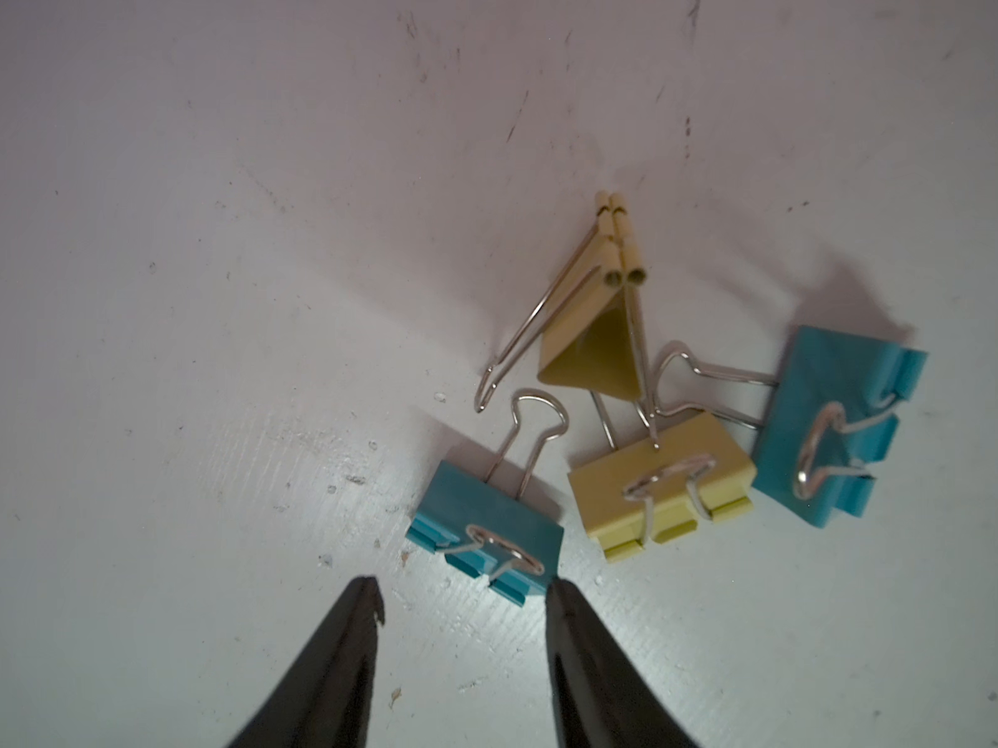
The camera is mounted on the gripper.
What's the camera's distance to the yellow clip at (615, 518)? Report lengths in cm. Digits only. 12.9
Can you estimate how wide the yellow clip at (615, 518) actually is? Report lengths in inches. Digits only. 1.3
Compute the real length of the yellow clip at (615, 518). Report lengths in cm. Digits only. 5.1
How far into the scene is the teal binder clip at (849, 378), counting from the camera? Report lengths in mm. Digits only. 120
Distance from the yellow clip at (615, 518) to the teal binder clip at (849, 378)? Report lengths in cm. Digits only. 7.6
